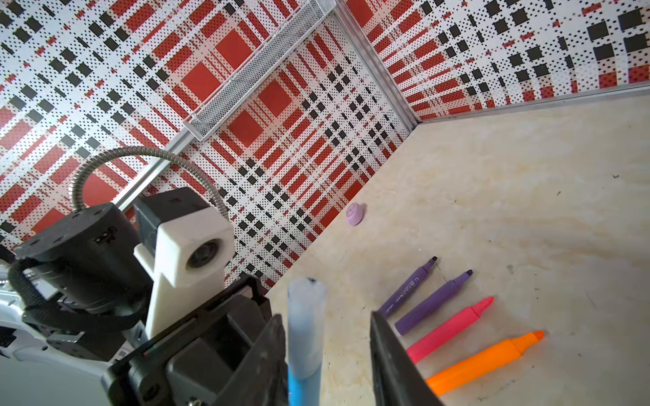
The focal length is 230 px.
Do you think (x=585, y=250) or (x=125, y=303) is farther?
(x=585, y=250)

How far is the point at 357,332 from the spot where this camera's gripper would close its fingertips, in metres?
0.298

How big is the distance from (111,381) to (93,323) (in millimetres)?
102

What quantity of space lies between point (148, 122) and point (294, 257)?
515 millimetres

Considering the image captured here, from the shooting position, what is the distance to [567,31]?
35.1cm

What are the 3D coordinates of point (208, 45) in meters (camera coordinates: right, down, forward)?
(-0.297, -0.358, 0.564)

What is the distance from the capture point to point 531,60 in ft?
1.356

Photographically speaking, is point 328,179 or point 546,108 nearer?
point 546,108

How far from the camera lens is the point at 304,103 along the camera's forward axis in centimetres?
65.7

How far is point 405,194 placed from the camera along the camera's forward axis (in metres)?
0.504

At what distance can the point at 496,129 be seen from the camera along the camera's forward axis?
1.446ft

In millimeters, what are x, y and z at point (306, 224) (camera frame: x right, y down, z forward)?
(-67, 74, 726)

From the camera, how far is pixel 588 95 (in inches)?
14.50

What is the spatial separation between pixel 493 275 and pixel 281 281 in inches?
19.99

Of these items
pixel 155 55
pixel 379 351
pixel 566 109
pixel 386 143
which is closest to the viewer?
pixel 379 351

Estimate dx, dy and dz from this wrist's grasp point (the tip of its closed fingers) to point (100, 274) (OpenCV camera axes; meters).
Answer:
(-0.164, -0.001, 0.067)

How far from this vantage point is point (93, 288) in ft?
0.536

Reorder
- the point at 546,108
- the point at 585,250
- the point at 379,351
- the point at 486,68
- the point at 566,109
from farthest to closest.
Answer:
the point at 486,68 → the point at 546,108 → the point at 566,109 → the point at 585,250 → the point at 379,351

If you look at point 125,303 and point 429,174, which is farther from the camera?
point 429,174

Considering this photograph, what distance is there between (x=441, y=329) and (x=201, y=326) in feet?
0.826

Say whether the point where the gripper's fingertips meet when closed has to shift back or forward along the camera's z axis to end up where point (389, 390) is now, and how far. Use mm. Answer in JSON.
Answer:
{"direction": "back", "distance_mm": 28}

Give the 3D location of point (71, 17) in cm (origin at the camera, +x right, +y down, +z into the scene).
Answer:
(-54.0, -35.9, 47.8)

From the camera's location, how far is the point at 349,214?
56.4 cm

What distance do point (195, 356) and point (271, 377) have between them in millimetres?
84

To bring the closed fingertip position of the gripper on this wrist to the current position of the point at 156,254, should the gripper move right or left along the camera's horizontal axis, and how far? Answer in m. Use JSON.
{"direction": "left", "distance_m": 0.091}

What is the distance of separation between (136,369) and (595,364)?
32.3 cm

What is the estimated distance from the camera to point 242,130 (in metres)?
0.618
